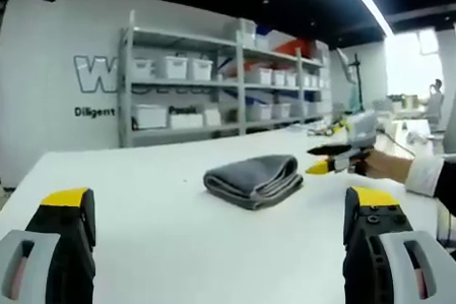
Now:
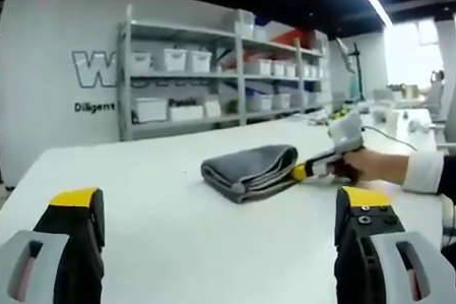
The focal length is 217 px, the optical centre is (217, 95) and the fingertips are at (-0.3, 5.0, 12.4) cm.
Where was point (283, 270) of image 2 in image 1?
[286, 277]
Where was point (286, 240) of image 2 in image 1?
[290, 247]
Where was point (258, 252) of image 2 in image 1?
[261, 258]
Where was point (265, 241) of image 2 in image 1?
[268, 248]
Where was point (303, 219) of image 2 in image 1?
[305, 227]
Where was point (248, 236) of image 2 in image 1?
[251, 243]
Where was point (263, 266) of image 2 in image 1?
[266, 272]
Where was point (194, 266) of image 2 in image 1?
[195, 271]
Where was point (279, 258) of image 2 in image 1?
[283, 265]
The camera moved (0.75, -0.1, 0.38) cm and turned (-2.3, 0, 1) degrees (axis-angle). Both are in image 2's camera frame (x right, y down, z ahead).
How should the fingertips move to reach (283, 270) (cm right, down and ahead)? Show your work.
Same point in image 1: (286, 277)
Lens distortion: too large to triangulate
Estimated depth ~ 17.5 cm
Right of the camera ~ 7.5 cm
Down from the camera ~ 19.7 cm
Offset = (right, down, depth) - fingertips = (7.5, 19.7, 17.5) - (-0.3, 5.0, 12.4) = (7.8, 14.7, 5.1) cm
Between the fingers? no
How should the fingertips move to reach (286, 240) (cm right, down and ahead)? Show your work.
Same point in image 1: (290, 247)
Lens distortion: too large to triangulate
Estimated depth ~ 23.6 cm
Right of the camera ~ 9.5 cm
Down from the camera ~ 19.8 cm
Offset = (right, down, depth) - fingertips = (9.5, 19.8, 23.6) - (-0.3, 5.0, 12.4) = (9.8, 14.8, 11.2) cm
Between the fingers? no
